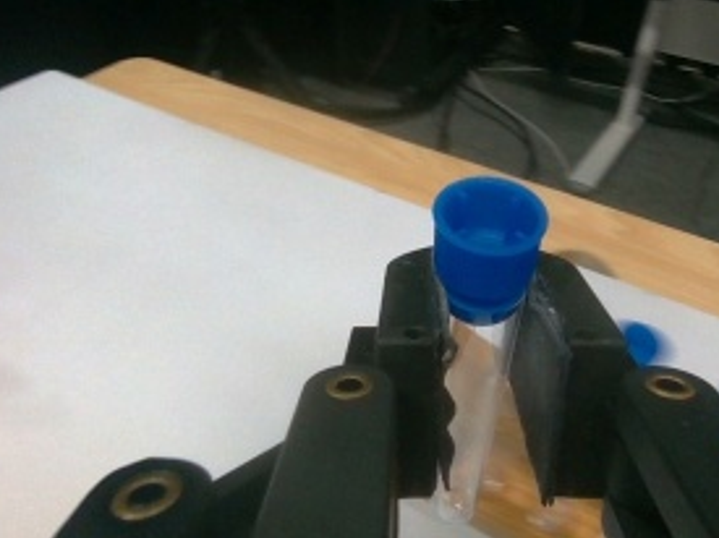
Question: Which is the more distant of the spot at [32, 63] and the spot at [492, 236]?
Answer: the spot at [32, 63]

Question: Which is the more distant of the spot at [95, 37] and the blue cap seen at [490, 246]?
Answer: the spot at [95, 37]

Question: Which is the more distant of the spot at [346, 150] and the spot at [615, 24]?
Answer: the spot at [615, 24]

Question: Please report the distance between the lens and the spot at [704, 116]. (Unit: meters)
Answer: about 1.66 metres

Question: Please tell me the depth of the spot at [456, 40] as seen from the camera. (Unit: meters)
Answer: about 1.81 metres

